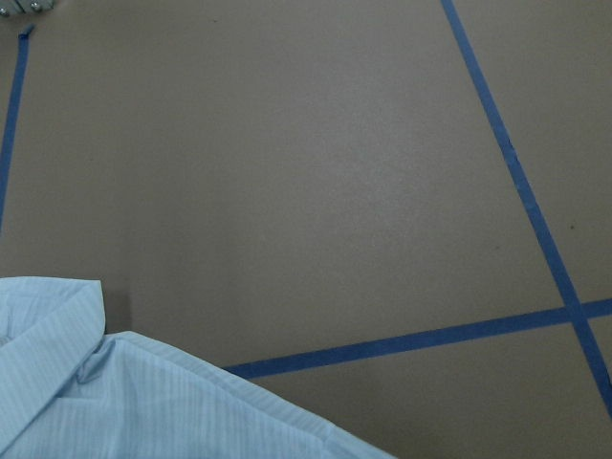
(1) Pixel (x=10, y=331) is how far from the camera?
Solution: 0.299 meters
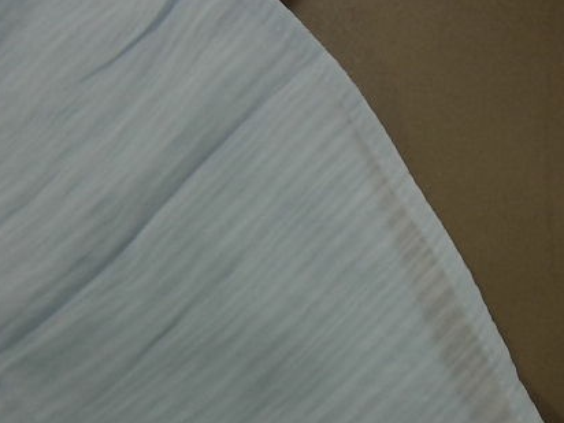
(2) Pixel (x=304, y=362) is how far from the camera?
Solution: 0.195 meters
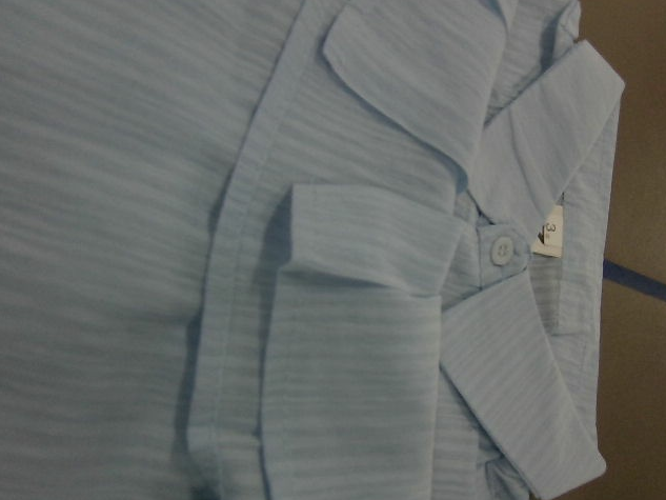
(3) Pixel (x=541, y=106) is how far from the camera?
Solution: 0.227 meters
